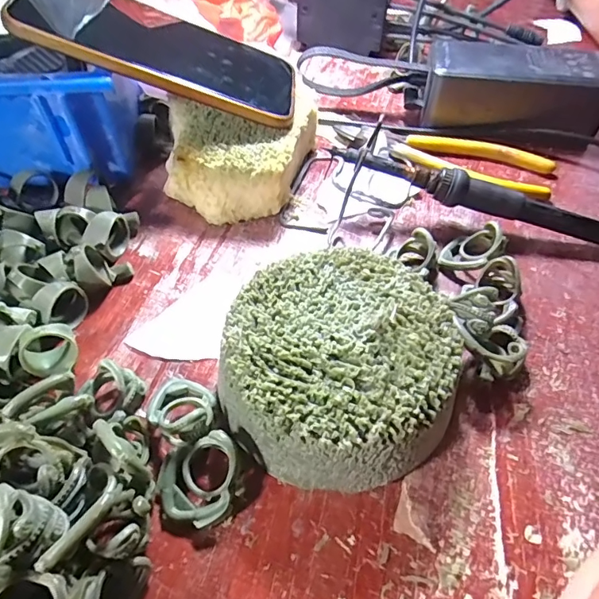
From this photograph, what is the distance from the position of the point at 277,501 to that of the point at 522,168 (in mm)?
285

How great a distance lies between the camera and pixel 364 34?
415 mm

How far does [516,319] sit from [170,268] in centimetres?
19.6

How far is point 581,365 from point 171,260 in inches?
9.17

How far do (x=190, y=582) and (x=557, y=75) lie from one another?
0.37 m

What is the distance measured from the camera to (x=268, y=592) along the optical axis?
0.17 meters

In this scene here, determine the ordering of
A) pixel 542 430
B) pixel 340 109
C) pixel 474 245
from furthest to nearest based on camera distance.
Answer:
1. pixel 340 109
2. pixel 474 245
3. pixel 542 430

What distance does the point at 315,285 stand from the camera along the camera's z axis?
0.687 feet

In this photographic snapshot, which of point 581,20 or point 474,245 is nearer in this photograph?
point 474,245

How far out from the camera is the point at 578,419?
21.8 centimetres

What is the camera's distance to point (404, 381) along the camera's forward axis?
18.2cm

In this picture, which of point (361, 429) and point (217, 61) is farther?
point (217, 61)

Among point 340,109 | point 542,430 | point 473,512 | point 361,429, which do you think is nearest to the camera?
point 361,429

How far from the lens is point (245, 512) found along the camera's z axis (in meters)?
0.19

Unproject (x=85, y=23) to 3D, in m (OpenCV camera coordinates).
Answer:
(-0.142, -0.184, 0.307)

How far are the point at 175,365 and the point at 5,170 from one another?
0.19m

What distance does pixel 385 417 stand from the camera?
17.3cm

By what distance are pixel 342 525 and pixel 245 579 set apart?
0.04 m

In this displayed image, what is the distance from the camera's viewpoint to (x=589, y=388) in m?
0.23

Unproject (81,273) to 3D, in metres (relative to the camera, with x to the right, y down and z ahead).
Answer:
(-0.116, -0.014, 0.245)

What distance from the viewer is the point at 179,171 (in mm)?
287

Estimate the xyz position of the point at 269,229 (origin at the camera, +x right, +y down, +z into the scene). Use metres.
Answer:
(-0.019, -0.045, 0.295)

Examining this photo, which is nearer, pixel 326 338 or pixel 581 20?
pixel 326 338
